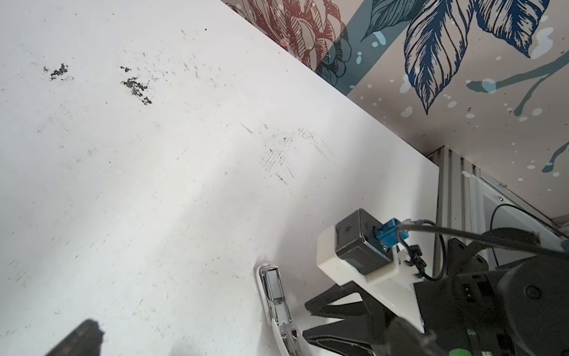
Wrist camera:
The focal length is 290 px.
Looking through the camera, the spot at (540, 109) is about 552 millimetres away.
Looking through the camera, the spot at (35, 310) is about 225 millimetres away.
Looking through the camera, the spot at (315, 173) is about 453 millimetres away.
